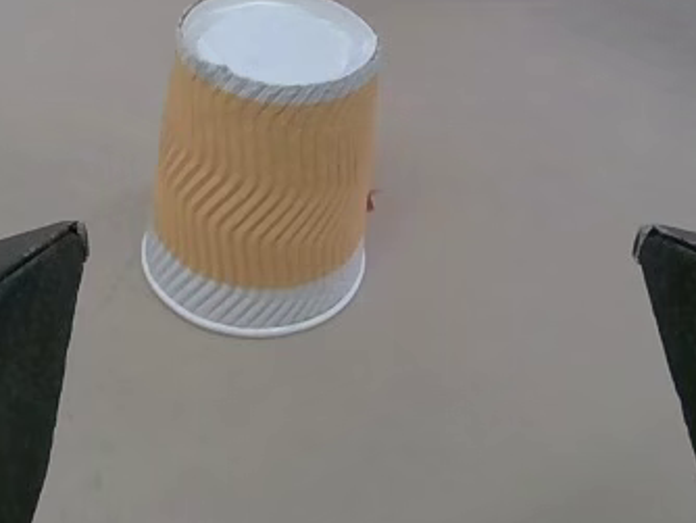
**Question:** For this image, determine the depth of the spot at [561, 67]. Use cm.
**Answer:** 36.8 cm

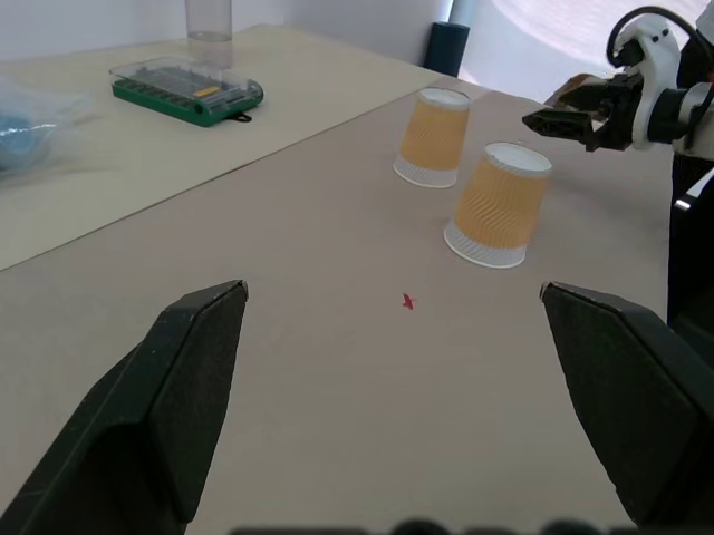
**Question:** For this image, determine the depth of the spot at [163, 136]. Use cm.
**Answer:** 45.3 cm

